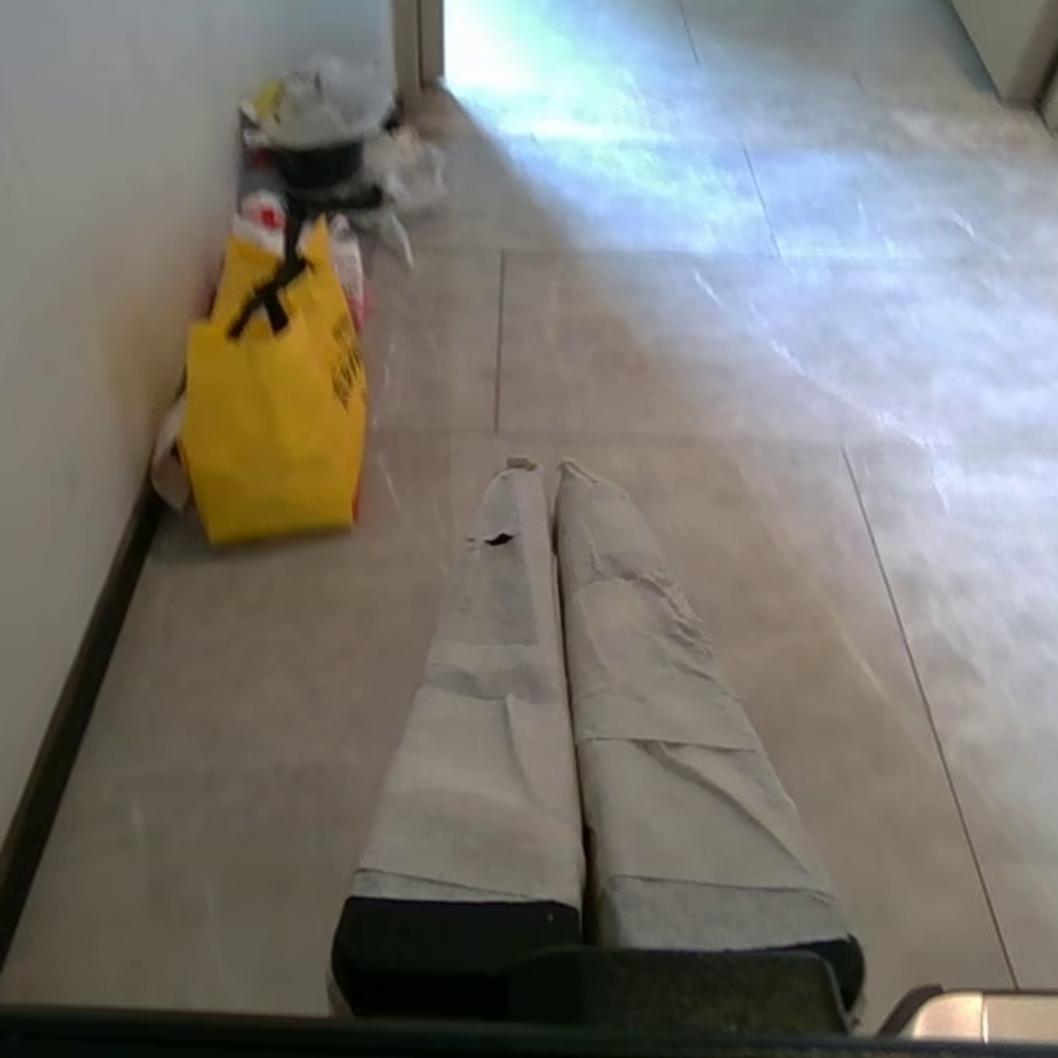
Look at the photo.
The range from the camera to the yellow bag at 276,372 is 33.9 in.
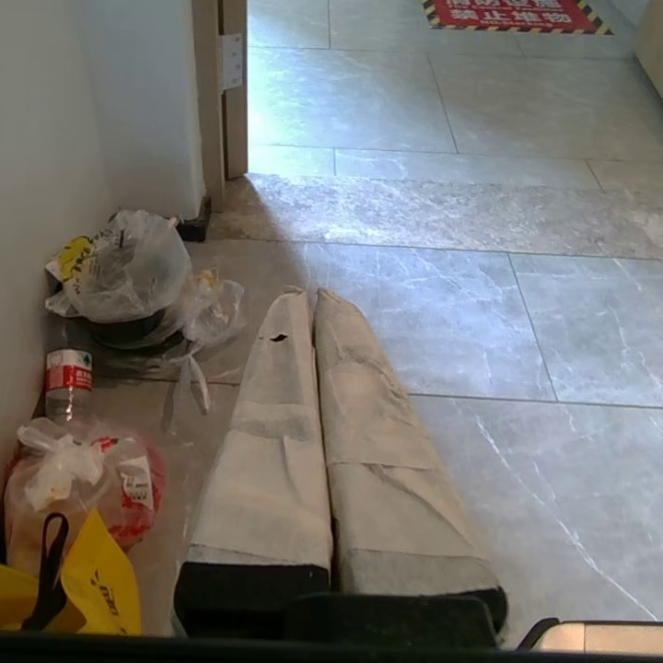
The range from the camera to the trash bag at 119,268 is 33.8 in.
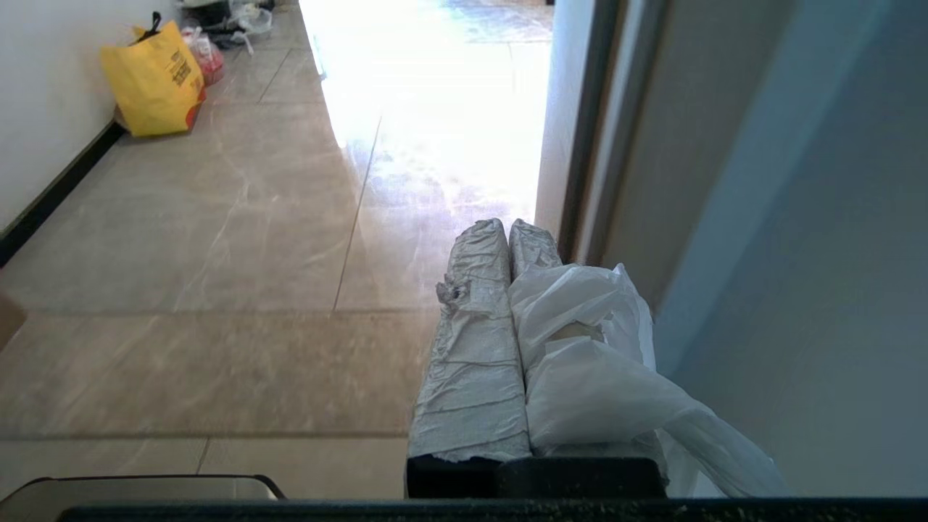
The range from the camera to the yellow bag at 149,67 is 49.4 in.
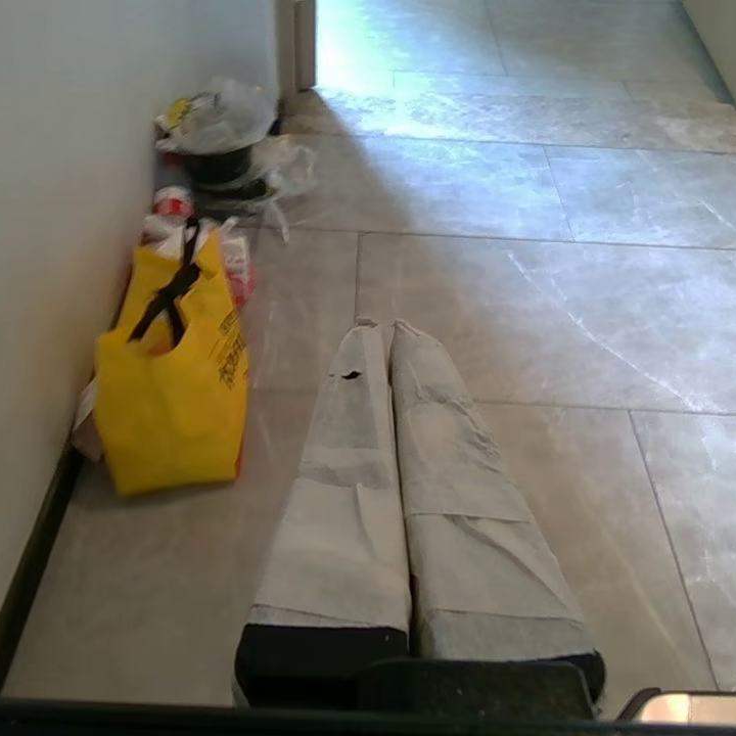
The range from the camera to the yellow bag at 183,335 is 27.9 in.
